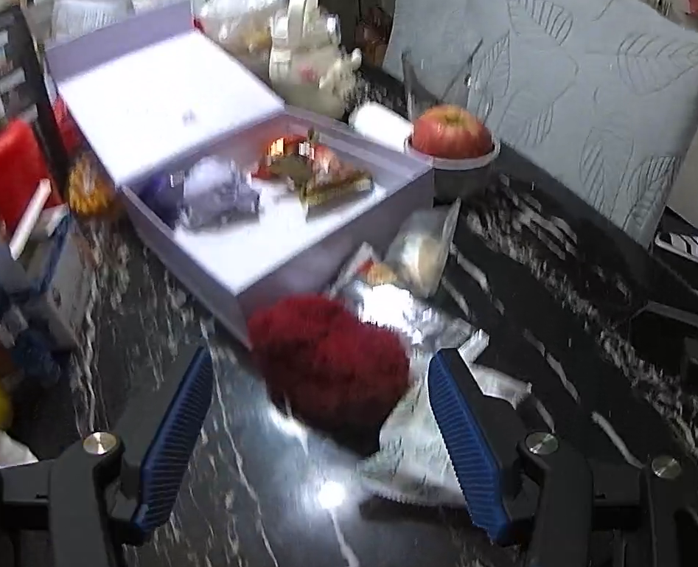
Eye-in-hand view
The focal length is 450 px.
Query: Which is closer to where the photo was taken from, the spot at (115,293) or the spot at (290,472)?
Result: spot at (290,472)
Query: I need the depth offset of the spot at (438,143) relative to the spot at (244,459), please. [centimetres] Digits only.
Result: 13.3
Query: How far away does the spot at (25,354) sit from the point where this was shot in centimetres? Digits only.
Result: 27.5
Query: How far does the camera sit from the spot at (369,276) in centimetres? Digits only.
Result: 33.0
Query: For this image, is the spot at (26,108) less than 24 cm away from the camera? Yes or no?
Result: no
